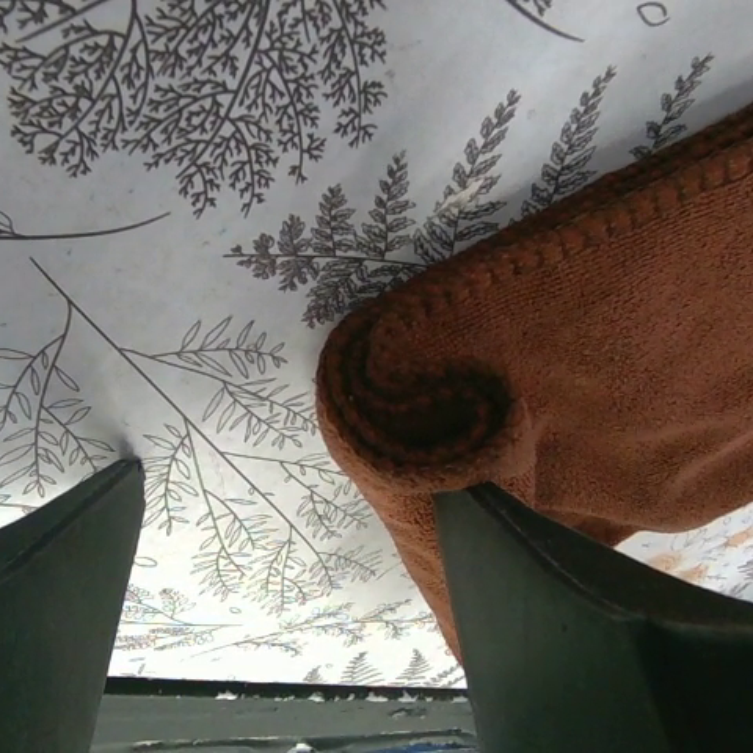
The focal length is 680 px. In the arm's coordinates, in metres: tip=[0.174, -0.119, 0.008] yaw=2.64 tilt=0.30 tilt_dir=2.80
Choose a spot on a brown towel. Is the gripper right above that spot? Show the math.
Brown towel: pixel (639, 361)
Where the gripper would land: (273, 437)
Offset right in the image ≈ 0.079 m
Offset up in the image ≈ 0.017 m
Image right, in the arm's axes = (cos(yaw), sin(yaw)) = (cos(2.64), sin(2.64)) = (-0.877, 0.481)
Image up, in the arm's axes = (-sin(yaw), cos(yaw)) = (-0.481, -0.877)
Move = offset right · image right + offset up · image up = 0.079 · (-0.877, 0.481) + 0.017 · (-0.481, -0.877) = (-0.077, 0.023) m
New position = tip + move = (0.174, -0.119) + (-0.077, 0.023) = (0.097, -0.096) m
Distance to move = √((-0.077)² + 0.023²) = 0.080 m
Lined up (within 0.02 m)? 0.080 ≥ 0.02, so no
